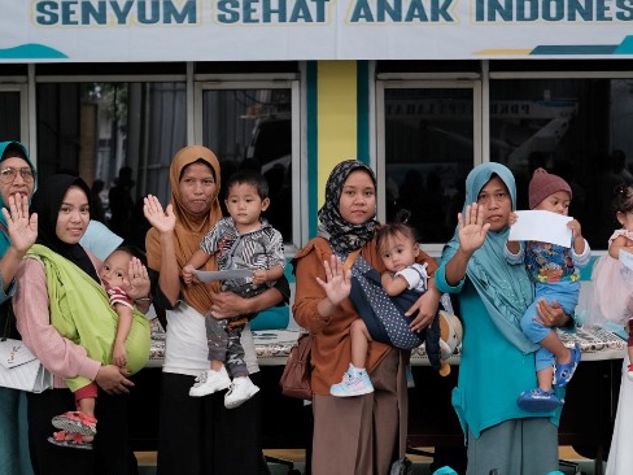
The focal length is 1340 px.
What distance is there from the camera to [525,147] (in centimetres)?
845

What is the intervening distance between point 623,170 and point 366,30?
1.95m

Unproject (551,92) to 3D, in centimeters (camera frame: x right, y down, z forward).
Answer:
(149, -91, 841)

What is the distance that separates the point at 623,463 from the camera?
472 centimetres

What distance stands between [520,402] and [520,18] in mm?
3736

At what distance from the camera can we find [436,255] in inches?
328

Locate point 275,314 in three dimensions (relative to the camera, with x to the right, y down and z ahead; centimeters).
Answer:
(-14, 28, 480)

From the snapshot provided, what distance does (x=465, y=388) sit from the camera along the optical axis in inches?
184

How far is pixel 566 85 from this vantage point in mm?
8396

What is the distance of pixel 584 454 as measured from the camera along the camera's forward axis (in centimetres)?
632

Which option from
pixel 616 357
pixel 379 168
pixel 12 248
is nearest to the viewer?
pixel 12 248

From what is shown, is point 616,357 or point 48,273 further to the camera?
point 616,357

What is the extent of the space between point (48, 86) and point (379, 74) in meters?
2.08

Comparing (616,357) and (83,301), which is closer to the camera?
(83,301)

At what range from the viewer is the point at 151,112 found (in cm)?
853

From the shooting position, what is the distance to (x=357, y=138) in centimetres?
827

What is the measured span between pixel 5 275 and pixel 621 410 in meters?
2.19

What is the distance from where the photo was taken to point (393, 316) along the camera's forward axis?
4.56 meters

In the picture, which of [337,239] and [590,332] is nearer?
[337,239]

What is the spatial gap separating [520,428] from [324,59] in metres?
3.74

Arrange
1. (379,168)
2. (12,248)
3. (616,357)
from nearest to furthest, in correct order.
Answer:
(12,248), (616,357), (379,168)

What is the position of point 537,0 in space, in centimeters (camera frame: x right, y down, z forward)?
(129, -138, 774)

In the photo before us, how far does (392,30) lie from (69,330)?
379 cm
